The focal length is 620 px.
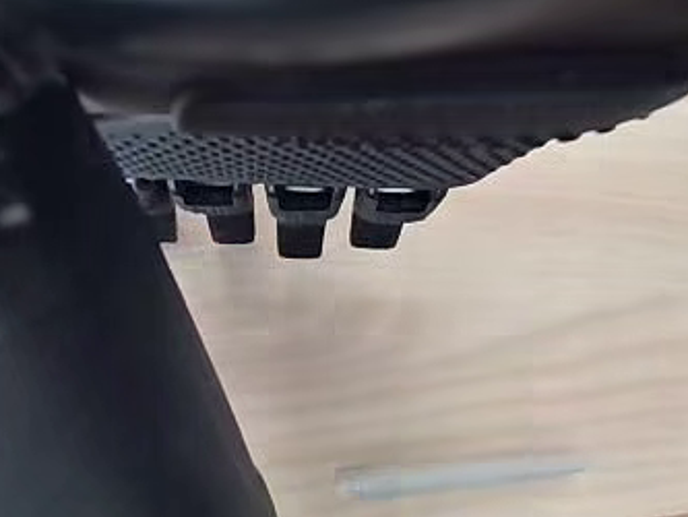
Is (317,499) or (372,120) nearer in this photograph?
(372,120)

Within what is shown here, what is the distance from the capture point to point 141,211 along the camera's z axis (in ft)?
0.20

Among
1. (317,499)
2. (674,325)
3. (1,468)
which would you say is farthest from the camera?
(674,325)

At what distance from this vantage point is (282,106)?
0.06 m

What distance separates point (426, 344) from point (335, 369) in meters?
0.06

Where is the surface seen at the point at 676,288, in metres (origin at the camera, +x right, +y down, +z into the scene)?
(0.165, 0.016, 0.332)

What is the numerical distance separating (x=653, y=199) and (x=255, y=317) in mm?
209

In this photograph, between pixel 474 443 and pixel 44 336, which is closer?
pixel 44 336

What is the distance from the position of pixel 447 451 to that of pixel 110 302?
0.862 feet

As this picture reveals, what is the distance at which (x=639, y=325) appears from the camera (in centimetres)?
32.7

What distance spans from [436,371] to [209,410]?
23.0 centimetres

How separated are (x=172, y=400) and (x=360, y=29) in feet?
0.12

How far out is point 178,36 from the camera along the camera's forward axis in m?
0.05

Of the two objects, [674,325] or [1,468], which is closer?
[1,468]

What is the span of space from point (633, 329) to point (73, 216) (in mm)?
323

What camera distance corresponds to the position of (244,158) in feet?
0.24

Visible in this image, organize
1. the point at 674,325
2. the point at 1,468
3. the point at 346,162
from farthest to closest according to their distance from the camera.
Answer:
the point at 674,325 → the point at 346,162 → the point at 1,468

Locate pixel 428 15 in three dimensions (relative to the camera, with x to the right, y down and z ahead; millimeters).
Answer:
(7, -20, 54)

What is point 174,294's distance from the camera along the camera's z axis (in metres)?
0.07

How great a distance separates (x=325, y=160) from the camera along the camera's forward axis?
7.7 cm

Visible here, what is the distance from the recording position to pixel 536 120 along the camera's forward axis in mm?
69

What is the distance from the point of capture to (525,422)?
1.014 ft

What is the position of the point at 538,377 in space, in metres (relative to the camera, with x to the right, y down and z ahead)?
(0.093, 0.057, 0.308)
